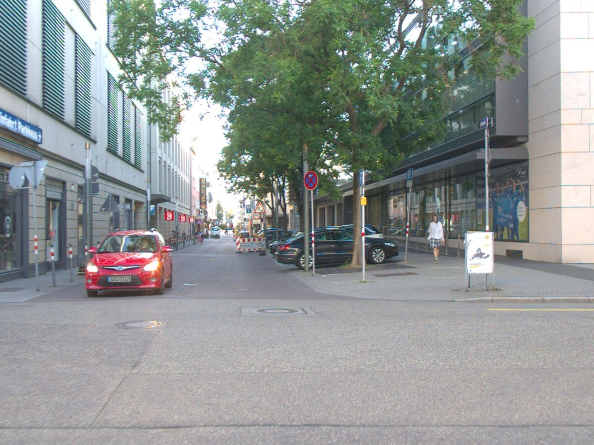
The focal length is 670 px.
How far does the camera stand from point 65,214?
26768mm

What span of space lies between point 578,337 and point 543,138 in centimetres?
1532

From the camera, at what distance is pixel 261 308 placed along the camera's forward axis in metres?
12.0

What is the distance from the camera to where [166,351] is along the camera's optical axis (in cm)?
797

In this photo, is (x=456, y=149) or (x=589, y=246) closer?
(x=589, y=246)

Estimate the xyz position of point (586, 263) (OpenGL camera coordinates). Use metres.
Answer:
(8.82, -1.19, -20.74)

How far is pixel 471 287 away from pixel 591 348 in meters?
7.29

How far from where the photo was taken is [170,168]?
235ft

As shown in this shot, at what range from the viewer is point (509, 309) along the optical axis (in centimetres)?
1226

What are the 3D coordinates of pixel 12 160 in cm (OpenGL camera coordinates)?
(-877, 182, -2022)

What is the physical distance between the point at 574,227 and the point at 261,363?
1697 cm

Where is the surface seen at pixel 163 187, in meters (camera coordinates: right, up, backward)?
(-12.82, 3.19, -63.48)

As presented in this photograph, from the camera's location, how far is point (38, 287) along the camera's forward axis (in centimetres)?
1831

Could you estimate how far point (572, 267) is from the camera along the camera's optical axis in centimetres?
1952

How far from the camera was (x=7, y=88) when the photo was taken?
19559 millimetres

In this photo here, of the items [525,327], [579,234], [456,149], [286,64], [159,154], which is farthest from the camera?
[159,154]

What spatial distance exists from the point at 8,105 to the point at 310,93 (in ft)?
33.4

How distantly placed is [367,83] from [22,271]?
12.9 m

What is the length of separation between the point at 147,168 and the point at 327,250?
29.6 meters

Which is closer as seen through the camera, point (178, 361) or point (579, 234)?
point (178, 361)

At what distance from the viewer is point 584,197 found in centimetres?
2148

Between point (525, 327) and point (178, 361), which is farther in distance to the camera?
point (525, 327)

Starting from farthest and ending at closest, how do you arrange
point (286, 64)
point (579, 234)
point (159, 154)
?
point (159, 154) → point (579, 234) → point (286, 64)
